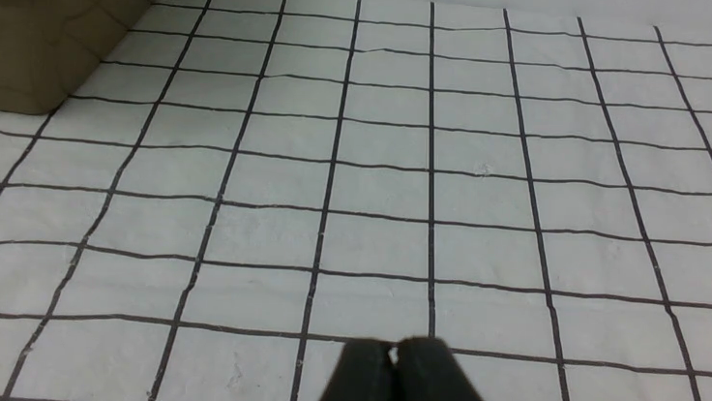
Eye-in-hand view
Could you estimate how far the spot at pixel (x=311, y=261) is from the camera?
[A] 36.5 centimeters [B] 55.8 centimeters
[A]
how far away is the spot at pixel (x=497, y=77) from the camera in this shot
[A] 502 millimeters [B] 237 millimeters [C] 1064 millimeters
[A]
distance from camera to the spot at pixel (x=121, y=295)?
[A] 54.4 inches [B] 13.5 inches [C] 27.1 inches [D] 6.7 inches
[B]
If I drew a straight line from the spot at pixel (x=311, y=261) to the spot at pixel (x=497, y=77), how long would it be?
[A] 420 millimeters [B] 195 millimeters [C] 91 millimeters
[B]
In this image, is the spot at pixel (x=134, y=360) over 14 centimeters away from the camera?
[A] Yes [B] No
[A]
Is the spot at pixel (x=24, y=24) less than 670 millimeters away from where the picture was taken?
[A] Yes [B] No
[A]
